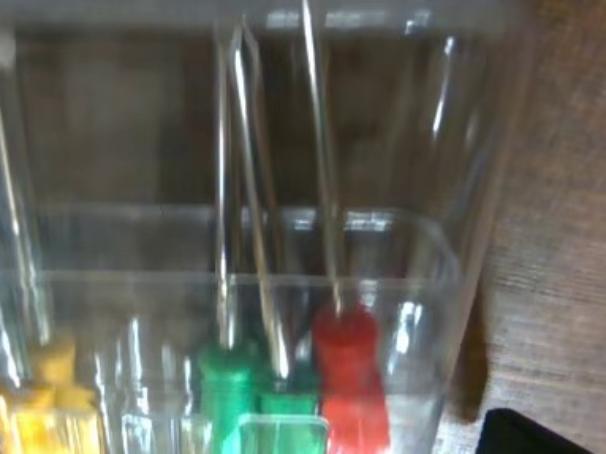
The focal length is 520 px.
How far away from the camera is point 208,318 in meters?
0.09

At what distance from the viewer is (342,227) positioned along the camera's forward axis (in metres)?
0.09

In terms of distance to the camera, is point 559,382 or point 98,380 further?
point 559,382

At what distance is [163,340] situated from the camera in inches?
3.35

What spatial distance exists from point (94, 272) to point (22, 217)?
1.5 cm

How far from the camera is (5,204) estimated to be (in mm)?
79

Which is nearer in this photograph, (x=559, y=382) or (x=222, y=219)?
(x=222, y=219)

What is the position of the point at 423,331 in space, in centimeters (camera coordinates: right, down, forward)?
(2.1, 1.9, 9.4)

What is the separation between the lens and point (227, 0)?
73 mm

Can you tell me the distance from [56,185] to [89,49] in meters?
0.02

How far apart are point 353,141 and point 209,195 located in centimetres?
2.4

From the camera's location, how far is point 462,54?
8.0cm

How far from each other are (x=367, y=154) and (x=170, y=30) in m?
0.04

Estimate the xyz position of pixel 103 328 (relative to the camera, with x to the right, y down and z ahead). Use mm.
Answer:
(-34, 17, 84)

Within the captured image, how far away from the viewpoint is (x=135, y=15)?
0.235ft

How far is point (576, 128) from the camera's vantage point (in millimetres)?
86

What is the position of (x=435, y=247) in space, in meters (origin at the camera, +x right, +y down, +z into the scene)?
(0.022, 0.004, 0.091)

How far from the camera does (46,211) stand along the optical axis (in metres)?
0.08

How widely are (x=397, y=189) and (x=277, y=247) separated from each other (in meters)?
0.02

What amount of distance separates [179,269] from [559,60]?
0.217 ft

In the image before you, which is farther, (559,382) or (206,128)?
(559,382)
